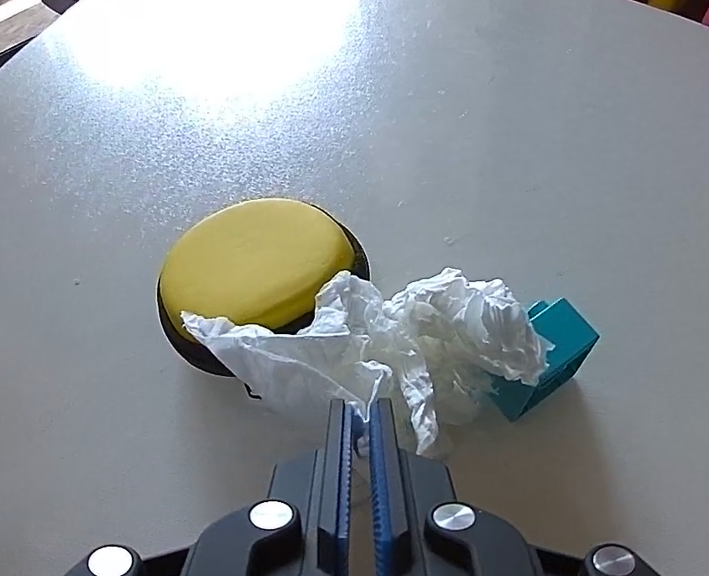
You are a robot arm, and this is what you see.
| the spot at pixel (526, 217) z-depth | 22.0 cm |
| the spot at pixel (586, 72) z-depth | 27.7 cm |
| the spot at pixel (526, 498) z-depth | 15.7 cm |
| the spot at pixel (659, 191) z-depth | 22.2 cm |
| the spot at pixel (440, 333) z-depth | 15.0 cm |
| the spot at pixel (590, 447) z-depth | 16.3 cm |
